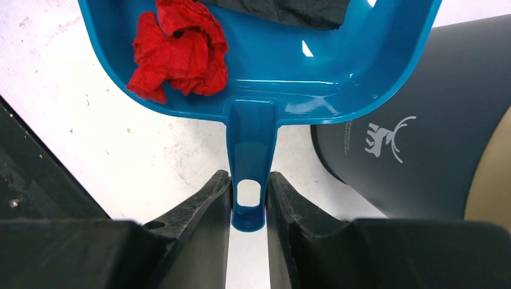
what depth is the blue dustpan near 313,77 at 11.6 cm
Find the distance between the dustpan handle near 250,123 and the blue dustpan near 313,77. 3.5 cm
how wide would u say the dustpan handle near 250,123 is 1.8 cm
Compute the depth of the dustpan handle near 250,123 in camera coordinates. 10.8 cm
